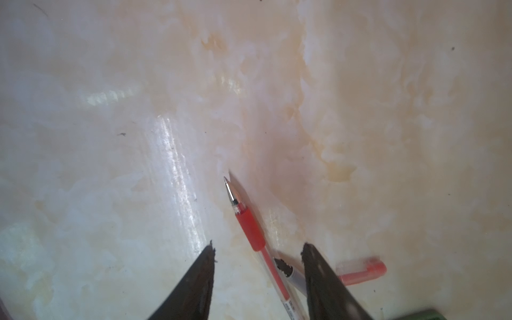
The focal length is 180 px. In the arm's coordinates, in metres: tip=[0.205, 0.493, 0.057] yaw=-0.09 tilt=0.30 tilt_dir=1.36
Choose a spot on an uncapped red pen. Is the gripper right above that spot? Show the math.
Uncapped red pen: at (251, 227)
Where the gripper would land: (254, 219)
Gap right in the image ≈ -0.003 m
Gap up in the image ≈ -0.004 m
Image right, in the arm's axes = (cos(yaw), sin(yaw)) = (cos(-0.09), sin(-0.09)) = (0.996, -0.090)
Image up, in the arm's axes = (-sin(yaw), cos(yaw)) = (0.090, 0.996)
Move = gap right × image right + gap up × image up = -0.003 × (0.996, -0.090) + (-0.004) × (0.090, 0.996) = (-0.003, -0.004) m
Target = tip + move = (0.205, 0.493) + (-0.003, -0.004) = (0.202, 0.489) m
Length of the move = √((-0.003)² + (-0.004)²) = 0.005 m
Lined up (within 0.02 m)? 0.005 < 0.02, so yes
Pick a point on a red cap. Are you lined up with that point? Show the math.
Red cap: at (365, 269)
Where the gripper would land: (254, 219)
Gap right in the image ≈ 0.088 m
Gap up in the image ≈ -0.045 m
Image right, in the arm's axes = (cos(yaw), sin(yaw)) = (cos(-0.09), sin(-0.09)) = (0.996, -0.090)
Image up, in the arm's axes = (-sin(yaw), cos(yaw)) = (0.090, 0.996)
Move = gap right × image right + gap up × image up = 0.088 × (0.996, -0.090) + (-0.045) × (0.090, 0.996) = (0.084, -0.053) m
Target = tip + move = (0.205, 0.493) + (0.084, -0.053) = (0.289, 0.440) m
Length of the move = √(0.084² + (-0.053)²) = 0.099 m
Lined up (within 0.02 m)? 0.099 ≥ 0.02, so no
